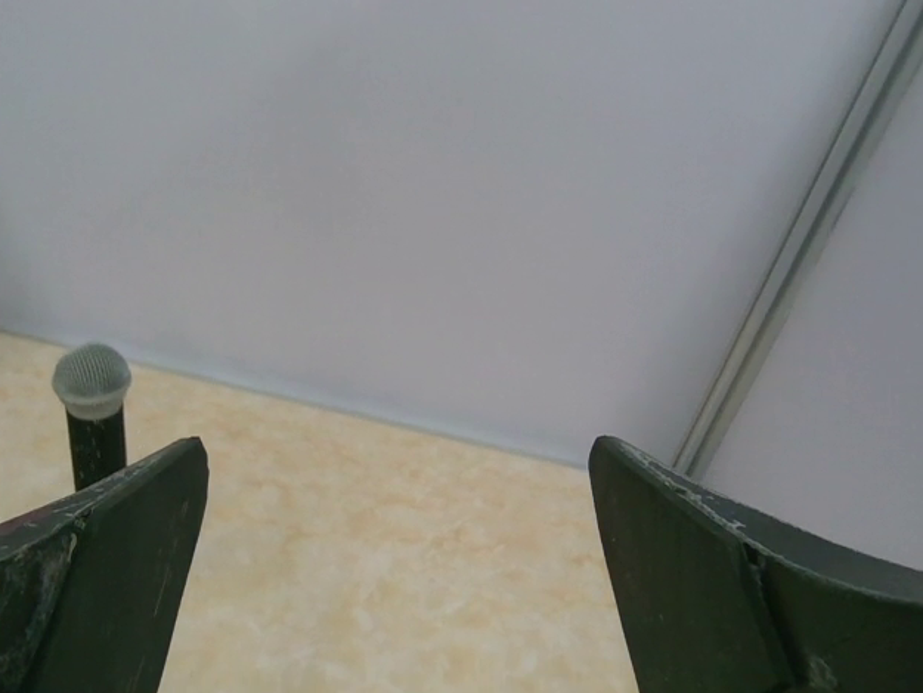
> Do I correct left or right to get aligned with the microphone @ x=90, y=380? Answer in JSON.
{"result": "left"}
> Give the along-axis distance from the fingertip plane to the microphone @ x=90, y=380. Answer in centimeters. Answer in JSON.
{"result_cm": 19.4}
